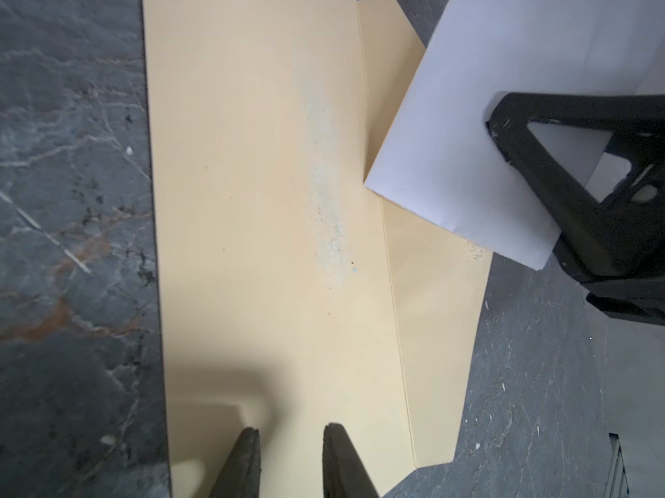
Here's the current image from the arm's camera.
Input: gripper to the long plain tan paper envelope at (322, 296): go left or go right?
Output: Right
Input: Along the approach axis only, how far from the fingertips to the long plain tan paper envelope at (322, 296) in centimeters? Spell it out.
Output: Five centimetres
